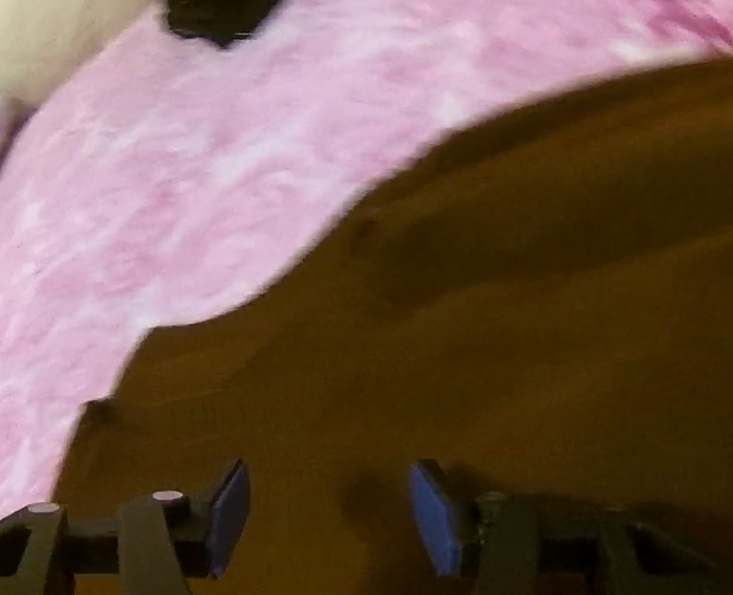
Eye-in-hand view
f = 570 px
**Question:** Quick one: depth of point (x=527, y=368) in cm? No need to be exact.
**Answer:** 15 cm

**Question:** Checking: how far is the pink bedspread at (x=206, y=168) from my camera right now in cm? No need to be exact. Answer "missing" if you can't see it.
**Answer:** 38 cm

**Question:** how far behind point (x=645, y=452), depth-wise, is point (x=320, y=199) in cm? No need to be exact.
**Answer:** 17 cm

**Question:** Is a brown garment visible? True or false?
**Answer:** True

